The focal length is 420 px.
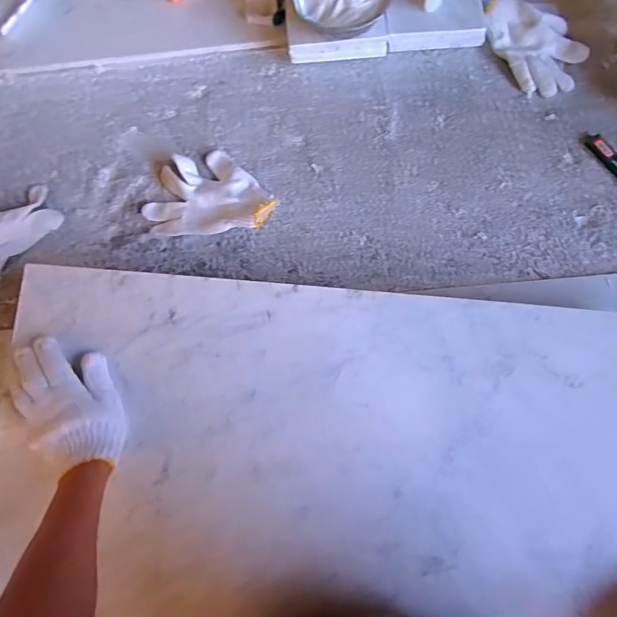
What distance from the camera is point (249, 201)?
2.006ft

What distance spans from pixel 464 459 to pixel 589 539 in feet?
0.572

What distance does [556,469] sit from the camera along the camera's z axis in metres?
0.478

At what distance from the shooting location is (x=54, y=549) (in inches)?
15.32

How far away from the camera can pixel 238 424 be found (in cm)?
52.7

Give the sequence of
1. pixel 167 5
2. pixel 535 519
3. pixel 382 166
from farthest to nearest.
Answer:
pixel 167 5 > pixel 382 166 > pixel 535 519

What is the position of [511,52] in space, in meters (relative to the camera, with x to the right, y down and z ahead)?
(0.328, -0.413, 0.598)

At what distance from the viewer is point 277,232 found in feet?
2.015

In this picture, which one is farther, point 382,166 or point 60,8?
point 60,8

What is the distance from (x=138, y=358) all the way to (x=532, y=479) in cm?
49.7

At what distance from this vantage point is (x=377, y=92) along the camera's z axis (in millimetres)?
639

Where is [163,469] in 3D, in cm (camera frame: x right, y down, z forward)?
(-16.2, 18.5, 53.8)

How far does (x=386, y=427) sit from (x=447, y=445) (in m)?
0.076

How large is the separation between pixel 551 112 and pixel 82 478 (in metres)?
0.777

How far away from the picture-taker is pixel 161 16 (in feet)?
2.330

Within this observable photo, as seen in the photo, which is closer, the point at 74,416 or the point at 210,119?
the point at 74,416

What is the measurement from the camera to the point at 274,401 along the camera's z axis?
0.526 m

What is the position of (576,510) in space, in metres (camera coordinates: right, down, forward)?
(0.323, 0.241, 0.473)

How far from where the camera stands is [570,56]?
1.942 feet

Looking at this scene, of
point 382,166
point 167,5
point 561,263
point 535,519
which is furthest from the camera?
point 167,5

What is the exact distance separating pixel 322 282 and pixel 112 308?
263 millimetres

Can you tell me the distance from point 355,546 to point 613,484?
315 millimetres

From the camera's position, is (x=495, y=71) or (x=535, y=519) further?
(x=495, y=71)
